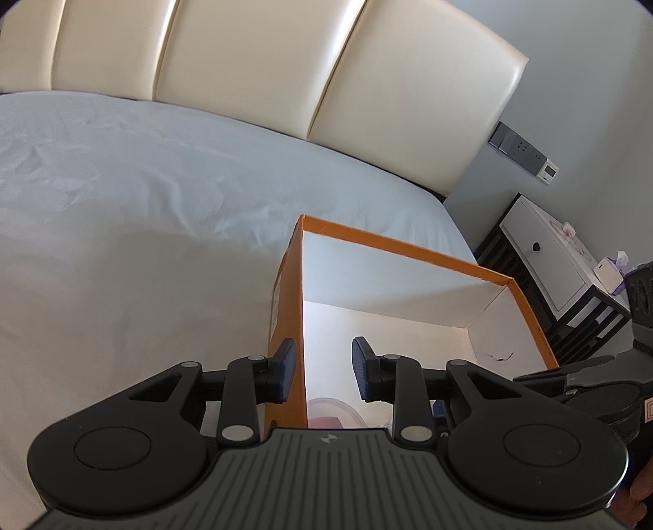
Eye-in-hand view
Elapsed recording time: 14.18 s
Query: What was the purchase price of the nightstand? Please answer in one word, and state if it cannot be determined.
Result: Unknown
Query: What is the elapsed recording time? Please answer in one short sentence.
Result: The elapsed recording time is 14.18 s.
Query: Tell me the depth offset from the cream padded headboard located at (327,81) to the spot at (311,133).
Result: ~0.097 m
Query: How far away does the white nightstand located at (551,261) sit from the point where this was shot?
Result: ~0.695 m
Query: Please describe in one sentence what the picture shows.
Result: A black two-fingered gripper is positioned in front of an open box with an orange exterior and a white interior on a bed with a white sheet, with a cream padded headboard and a white nightstand in the background.
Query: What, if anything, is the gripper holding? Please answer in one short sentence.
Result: The gripper does not appear to be holding anything between its open fingers.
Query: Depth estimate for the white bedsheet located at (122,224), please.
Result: ~0.329 m
